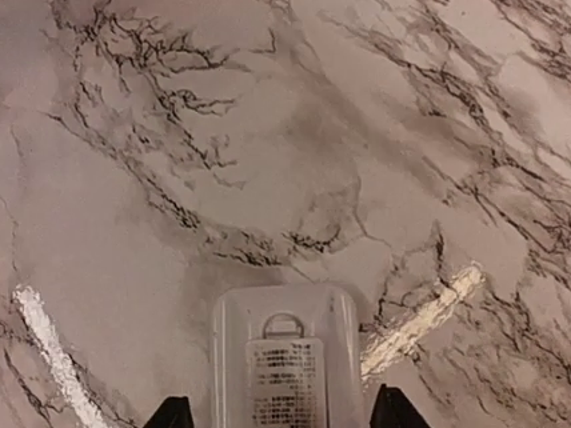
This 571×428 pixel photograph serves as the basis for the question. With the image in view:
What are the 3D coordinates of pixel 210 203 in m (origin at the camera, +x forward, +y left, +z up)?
(0.183, 0.030, 0.004)

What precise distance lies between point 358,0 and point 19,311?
225 mm

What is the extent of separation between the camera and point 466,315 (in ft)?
0.536

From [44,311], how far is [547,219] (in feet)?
0.699

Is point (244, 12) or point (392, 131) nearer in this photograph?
point (392, 131)

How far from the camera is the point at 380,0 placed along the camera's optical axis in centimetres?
22.9

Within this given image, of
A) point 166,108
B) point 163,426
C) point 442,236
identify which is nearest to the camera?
point 163,426

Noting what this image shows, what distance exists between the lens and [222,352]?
0.458ft

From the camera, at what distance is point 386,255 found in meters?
0.174

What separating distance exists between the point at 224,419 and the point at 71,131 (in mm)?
147

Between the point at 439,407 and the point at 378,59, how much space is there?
0.517ft

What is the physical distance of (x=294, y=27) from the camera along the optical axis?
221 mm

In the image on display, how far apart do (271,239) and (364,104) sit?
0.076 metres

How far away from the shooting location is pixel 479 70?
21.0 centimetres

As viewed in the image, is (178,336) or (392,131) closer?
(178,336)

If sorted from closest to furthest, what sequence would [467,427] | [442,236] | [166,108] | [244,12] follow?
[467,427] < [442,236] < [166,108] < [244,12]

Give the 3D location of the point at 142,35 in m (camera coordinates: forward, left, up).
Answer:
(0.221, 0.076, 0.093)

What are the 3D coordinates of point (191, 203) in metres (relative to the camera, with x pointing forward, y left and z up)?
(0.183, 0.038, 0.004)

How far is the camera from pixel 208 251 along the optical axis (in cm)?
17.5

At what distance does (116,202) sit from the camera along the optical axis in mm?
184

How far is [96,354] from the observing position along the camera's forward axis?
159 mm

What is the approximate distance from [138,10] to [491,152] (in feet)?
0.652

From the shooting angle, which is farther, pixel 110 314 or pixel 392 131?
pixel 392 131
